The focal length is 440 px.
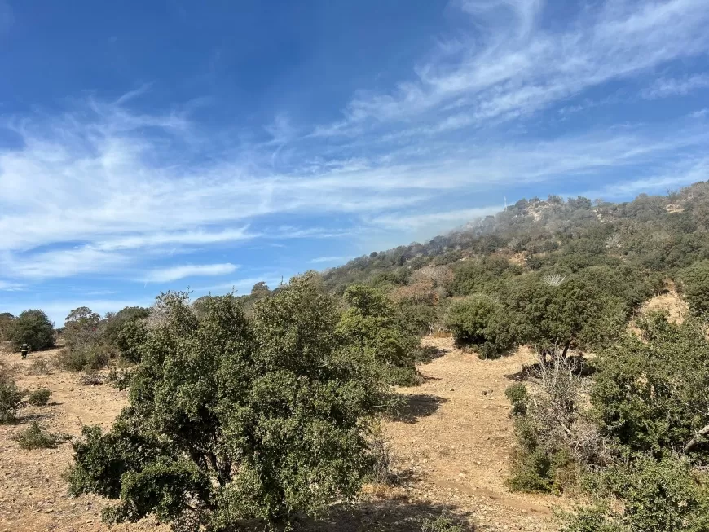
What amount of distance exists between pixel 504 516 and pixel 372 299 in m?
13.2

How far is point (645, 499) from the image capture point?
6402 millimetres

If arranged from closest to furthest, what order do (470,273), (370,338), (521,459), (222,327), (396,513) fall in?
(222,327) → (396,513) → (521,459) → (370,338) → (470,273)

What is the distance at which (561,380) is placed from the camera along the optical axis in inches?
554

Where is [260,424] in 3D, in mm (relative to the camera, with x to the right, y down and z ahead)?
(-1447, 2430, 6758)

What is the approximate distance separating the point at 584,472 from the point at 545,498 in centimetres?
128

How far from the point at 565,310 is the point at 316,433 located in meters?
19.6

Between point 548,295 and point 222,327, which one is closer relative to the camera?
point 222,327

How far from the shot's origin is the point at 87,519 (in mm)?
10031

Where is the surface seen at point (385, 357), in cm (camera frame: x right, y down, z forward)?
(153, 444, 2139)

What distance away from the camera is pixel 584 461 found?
12367mm

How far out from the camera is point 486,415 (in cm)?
1931

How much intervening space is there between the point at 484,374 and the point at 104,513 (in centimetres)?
2404

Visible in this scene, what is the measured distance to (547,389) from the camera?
549 inches

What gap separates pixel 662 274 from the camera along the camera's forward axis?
47375mm

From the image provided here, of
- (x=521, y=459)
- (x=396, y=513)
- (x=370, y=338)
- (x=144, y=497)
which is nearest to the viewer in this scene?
(x=144, y=497)

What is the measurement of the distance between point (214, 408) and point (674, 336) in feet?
41.0

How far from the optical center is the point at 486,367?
1158 inches

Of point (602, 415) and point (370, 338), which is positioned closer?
point (602, 415)

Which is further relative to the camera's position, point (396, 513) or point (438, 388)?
point (438, 388)

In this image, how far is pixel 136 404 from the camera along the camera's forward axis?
7.87 m

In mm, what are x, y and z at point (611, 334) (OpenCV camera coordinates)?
(11366, 3026, 19438)

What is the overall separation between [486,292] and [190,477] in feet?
151
